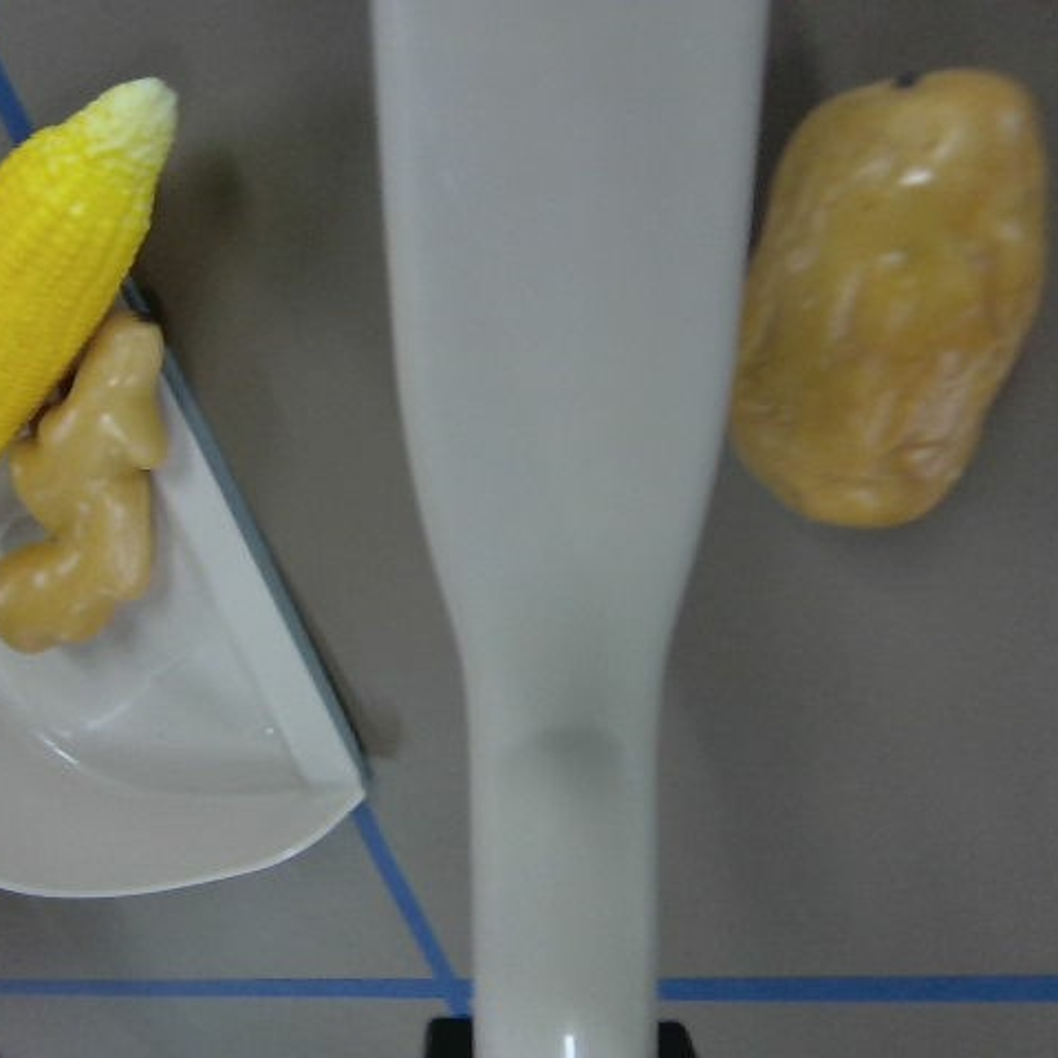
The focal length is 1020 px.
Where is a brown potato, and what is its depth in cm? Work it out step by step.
Position in the image: (889, 333)
Opposite edges: (847, 525), (937, 71)
Size in pixels = sqrt((937 - 847)**2 + (525 - 71)**2) = 463 px
Real size ~ 9.0 cm
Depth = focal length * real size / size in pixels = 1020 * 9.0 / 463 = 19.8 cm
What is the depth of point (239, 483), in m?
0.336
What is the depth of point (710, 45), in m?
0.112
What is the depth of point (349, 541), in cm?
32.8
